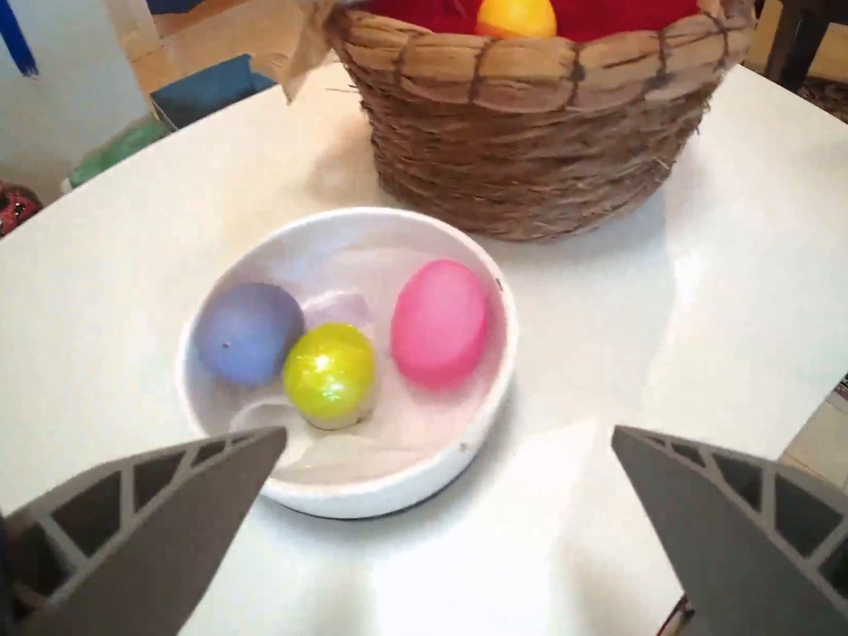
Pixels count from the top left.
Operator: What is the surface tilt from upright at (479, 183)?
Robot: 6°
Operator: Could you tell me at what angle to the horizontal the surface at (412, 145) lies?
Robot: 82°
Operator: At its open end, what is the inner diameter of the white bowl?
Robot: 128 mm
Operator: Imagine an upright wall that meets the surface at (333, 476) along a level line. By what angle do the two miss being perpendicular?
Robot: 51°
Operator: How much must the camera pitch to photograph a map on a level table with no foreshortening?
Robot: 37°
